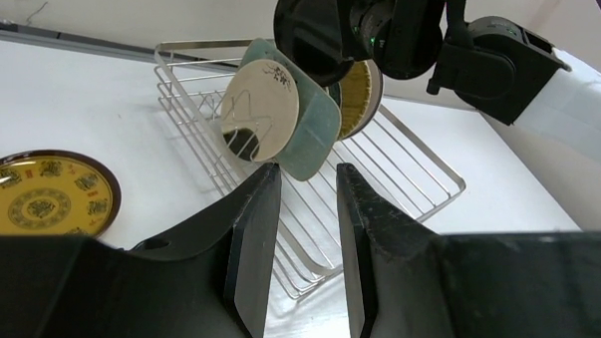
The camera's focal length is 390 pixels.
1. The tan plate at 260,106: still ahead of the fingertips after they advance 20 cm in the direction they face?
yep
2. Please say if the tan plate at 260,106 is on the left or right of the tool. Use a full sentence.
From the hand's current position, the tan plate at 260,106 is to the left.
